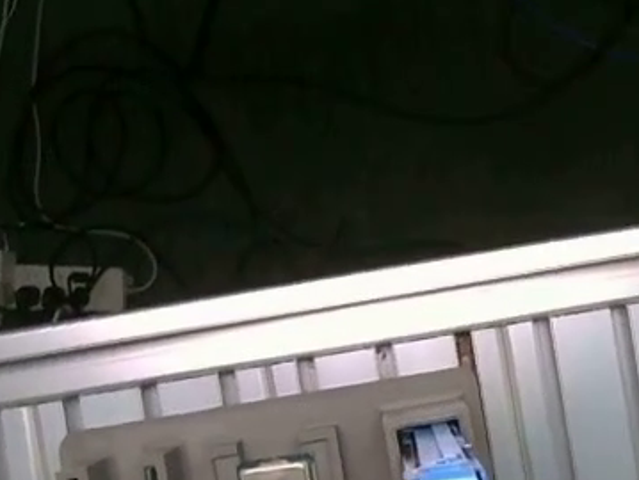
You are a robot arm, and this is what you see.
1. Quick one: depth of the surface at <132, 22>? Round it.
About 123 centimetres from the camera.
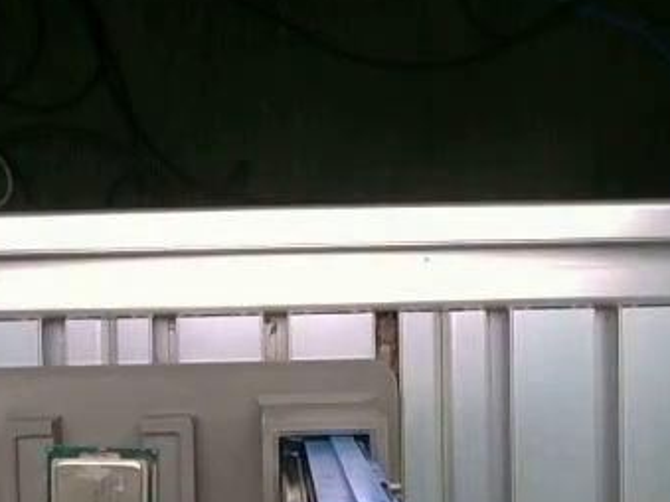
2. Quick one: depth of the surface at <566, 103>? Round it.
About 111 centimetres from the camera.
